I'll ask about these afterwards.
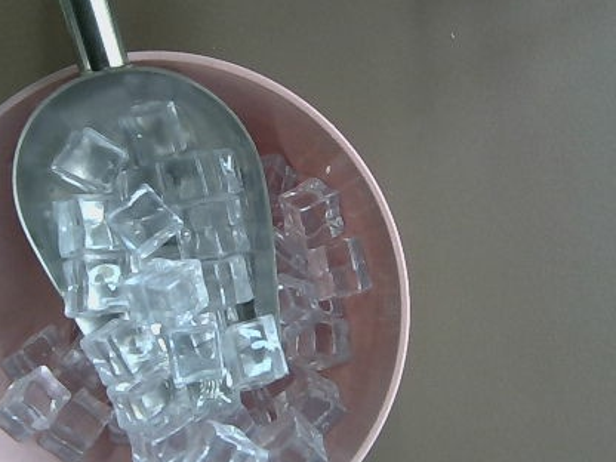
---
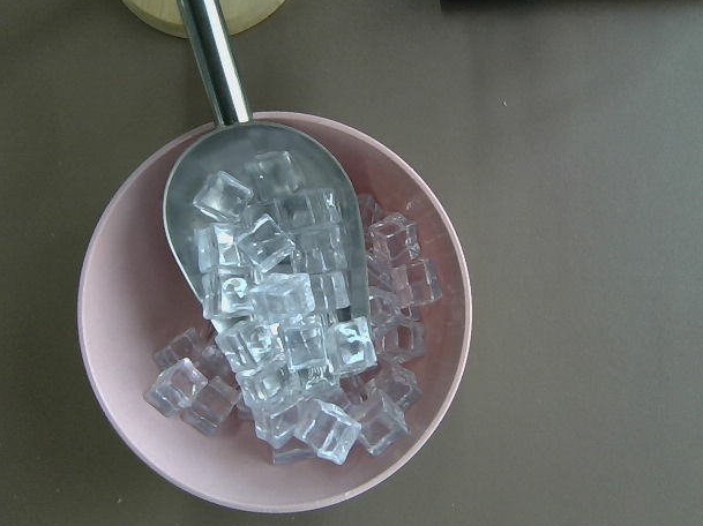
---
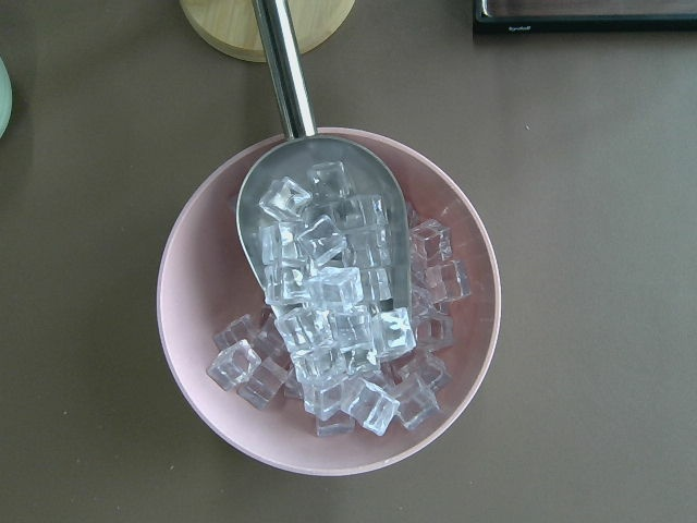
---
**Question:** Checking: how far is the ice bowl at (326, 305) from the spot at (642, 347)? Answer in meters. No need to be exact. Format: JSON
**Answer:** {"estimate_m": 0.24}

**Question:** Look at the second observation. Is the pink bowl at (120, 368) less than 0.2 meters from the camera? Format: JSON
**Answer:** {"estimate": false}

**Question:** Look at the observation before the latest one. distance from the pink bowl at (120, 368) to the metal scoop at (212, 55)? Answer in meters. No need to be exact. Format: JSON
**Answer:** {"estimate_m": 0.17}

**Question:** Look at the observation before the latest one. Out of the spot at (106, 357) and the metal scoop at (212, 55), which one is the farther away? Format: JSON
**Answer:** {"estimate": "spot at (106, 357)"}

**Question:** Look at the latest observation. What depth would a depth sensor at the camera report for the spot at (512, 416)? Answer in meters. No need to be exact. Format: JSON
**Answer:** {"estimate_m": 0.37}

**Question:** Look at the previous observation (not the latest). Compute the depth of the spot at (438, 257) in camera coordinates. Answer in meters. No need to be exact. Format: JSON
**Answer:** {"estimate_m": 0.29}

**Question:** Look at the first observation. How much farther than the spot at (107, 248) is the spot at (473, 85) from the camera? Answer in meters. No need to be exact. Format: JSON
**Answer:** {"estimate_m": 0.09}

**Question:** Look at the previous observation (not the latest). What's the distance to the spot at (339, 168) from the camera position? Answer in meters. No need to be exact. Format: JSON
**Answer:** {"estimate_m": 0.25}

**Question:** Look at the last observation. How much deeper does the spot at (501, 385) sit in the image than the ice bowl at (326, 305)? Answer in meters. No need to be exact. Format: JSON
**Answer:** {"estimate_m": 0.08}

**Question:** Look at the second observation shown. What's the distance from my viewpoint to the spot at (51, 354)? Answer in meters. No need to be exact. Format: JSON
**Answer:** {"estimate_m": 0.37}

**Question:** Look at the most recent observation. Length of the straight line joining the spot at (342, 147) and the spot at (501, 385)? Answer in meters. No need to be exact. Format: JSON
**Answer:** {"estimate_m": 0.21}

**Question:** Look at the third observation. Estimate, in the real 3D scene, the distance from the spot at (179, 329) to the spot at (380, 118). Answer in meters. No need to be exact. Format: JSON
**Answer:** {"estimate_m": 0.22}

